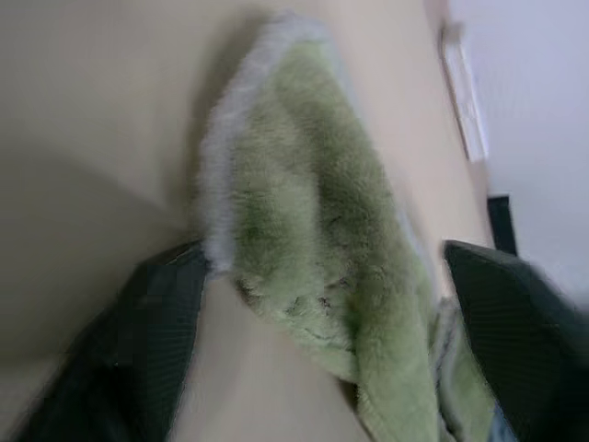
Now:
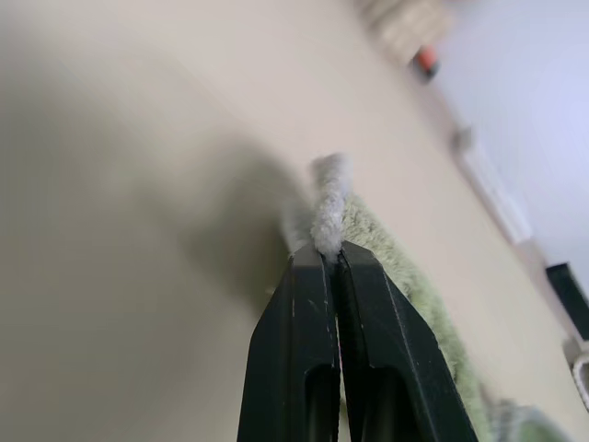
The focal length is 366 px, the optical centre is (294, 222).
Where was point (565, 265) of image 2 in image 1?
[506, 198]
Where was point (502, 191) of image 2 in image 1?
[473, 101]
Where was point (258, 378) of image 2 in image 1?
on the gripper
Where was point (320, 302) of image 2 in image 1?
on the gripper
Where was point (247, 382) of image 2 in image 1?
on the gripper
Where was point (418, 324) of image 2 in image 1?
on the gripper
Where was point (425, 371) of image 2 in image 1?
on the gripper
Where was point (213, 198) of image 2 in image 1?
out of view
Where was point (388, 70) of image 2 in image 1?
out of view
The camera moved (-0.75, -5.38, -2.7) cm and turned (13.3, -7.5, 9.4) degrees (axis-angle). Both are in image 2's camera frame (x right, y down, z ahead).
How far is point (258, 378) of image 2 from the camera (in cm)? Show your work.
In image 1: it moves with the camera, so can't triangulate
Depth: about 5.9 cm
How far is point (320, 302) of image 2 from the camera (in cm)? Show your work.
In image 1: it moves with the camera, so can't triangulate
Depth: about 6.7 cm
